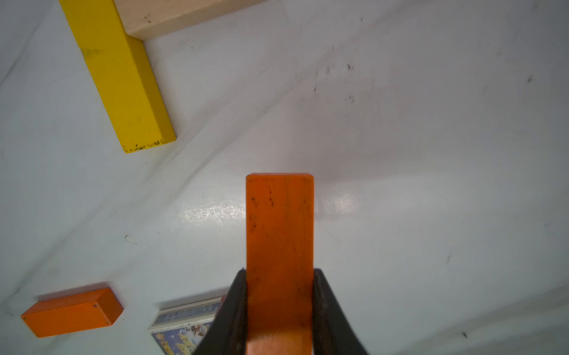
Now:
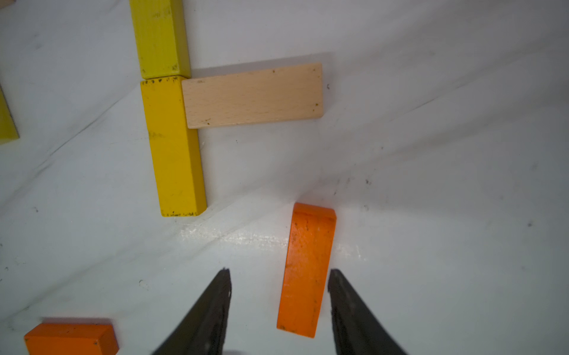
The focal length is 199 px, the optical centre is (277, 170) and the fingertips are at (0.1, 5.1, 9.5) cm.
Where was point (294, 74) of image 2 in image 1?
out of view
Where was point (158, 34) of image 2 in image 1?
out of view
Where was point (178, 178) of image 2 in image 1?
[132, 101]
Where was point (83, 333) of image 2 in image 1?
[80, 300]
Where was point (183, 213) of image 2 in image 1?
[147, 144]
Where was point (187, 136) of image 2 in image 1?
[129, 46]
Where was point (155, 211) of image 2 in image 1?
[117, 150]
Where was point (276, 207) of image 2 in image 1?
[252, 121]
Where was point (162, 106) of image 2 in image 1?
[88, 10]
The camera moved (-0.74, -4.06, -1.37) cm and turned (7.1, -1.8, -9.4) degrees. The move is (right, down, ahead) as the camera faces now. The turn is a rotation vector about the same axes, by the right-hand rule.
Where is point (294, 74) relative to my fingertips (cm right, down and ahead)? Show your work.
In image 1: out of view, so can't triangulate
Depth ≈ 11.6 cm
Right of the camera ≈ 1.0 cm
Down from the camera ≈ -5.2 cm
Offset = (right, down, depth) - fingertips = (1.0, -5.2, 11.6) - (0.1, 5.1, 9.5) = (0.9, -10.3, 2.1) cm
Would the fingertips close on that exact spot? no
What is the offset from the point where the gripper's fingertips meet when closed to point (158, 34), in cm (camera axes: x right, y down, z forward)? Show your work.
In image 1: out of view, so can't triangulate
Depth ≈ 12.3 cm
Right of the camera ≈ -7.4 cm
Down from the camera ≈ -7.9 cm
Offset = (right, down, depth) - fingertips = (-7.4, -7.9, 12.3) - (0.1, 5.1, 9.5) = (-7.5, -13.0, 2.8) cm
Would the fingertips close on that exact spot? no
